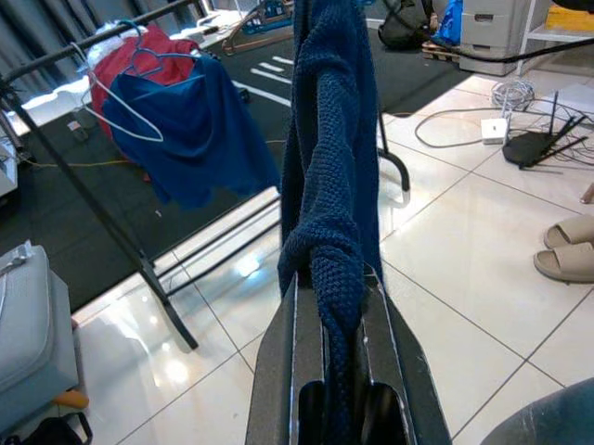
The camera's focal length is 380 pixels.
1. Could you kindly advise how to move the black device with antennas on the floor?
Lift it gently by its body, taking care not to bend the antennas or tug on the nearby cables.
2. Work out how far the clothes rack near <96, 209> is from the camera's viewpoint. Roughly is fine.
97 centimeters
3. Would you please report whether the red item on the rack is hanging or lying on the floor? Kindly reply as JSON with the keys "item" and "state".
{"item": "red item", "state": "hanging"}
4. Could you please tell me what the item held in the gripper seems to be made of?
It seems to be made of a soft, textured fabric.
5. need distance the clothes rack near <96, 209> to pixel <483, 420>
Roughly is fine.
108 centimeters
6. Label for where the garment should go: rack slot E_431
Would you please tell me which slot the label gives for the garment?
Rack slot E_431
